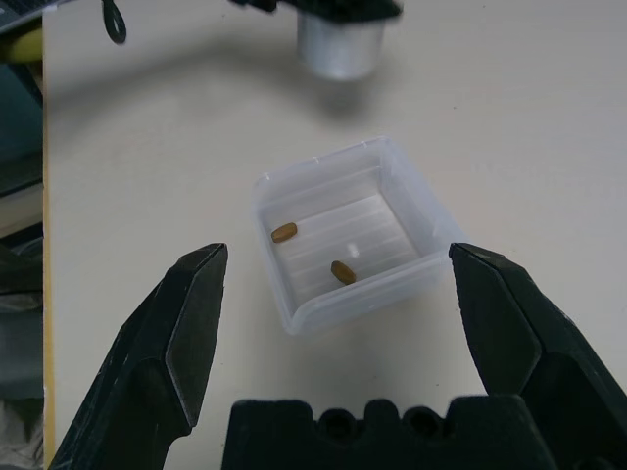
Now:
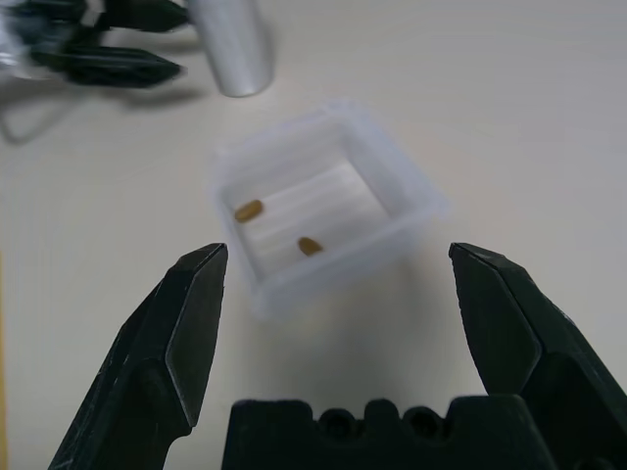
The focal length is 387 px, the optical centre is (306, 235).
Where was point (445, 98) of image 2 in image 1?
[474, 138]
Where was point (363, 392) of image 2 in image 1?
hidden
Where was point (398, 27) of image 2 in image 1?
[432, 62]
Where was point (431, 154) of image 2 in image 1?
[459, 193]
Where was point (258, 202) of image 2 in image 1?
[293, 225]
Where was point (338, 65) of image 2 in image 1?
[373, 95]
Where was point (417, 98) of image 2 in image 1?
[448, 136]
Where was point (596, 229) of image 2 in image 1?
[610, 281]
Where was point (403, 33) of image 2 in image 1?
[437, 69]
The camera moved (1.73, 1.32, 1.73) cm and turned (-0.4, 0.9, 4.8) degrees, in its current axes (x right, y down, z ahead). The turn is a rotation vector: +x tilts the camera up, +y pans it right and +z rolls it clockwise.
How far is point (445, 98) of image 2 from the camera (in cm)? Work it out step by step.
Match in image 1: (474, 138)
Lens distortion: small
Corrected for the turn = (474, 138) rotated by (0.4, -0.9, -4.8) degrees = (458, 122)
Parallax in y = 122 - 98 = 24 px
Pixels from centre = 122 - 235 = -113 px
Depth = (focal length * move down - pixels from centre * move ahead) / parallax = (387 * 1.32 - (-113) * 1.73) / 24 = (510.84 - (-195.49)) / 24 = 706.33 / 24 = 29.4 cm
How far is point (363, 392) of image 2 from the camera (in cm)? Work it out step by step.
Match in image 1: hidden, so can't triangulate
Depth ~ 17.7 cm
